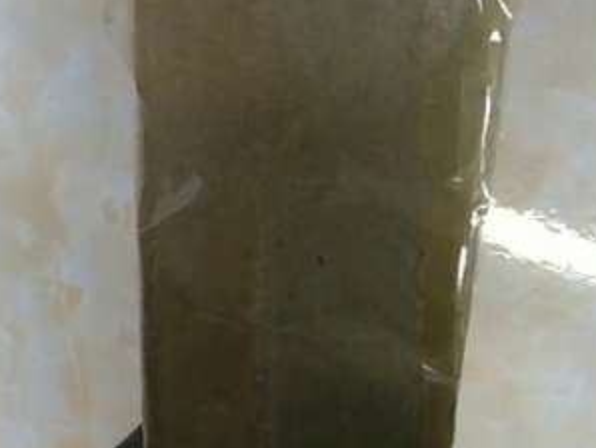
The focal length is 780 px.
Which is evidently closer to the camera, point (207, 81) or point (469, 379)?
point (207, 81)

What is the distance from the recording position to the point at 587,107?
0.20 m

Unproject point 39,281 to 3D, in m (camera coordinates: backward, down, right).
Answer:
(-0.219, 0.016, -0.073)

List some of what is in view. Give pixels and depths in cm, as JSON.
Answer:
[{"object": "taped box", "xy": [301, 287], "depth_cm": 7.5}]

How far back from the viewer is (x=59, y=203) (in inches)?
8.45

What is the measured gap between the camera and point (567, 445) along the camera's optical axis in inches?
8.22

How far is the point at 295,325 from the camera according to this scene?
0.249ft

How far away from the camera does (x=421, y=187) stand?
0.07 m

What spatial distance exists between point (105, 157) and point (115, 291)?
37mm

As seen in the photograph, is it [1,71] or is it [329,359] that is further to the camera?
[1,71]

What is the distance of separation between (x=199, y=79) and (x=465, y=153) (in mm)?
26

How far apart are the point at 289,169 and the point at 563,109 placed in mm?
141

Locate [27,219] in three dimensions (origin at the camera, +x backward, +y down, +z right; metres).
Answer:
(-0.216, -0.001, -0.075)

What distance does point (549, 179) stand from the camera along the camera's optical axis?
199 millimetres

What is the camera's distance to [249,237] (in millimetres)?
75

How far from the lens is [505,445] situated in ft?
0.69

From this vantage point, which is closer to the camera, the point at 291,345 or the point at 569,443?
the point at 291,345
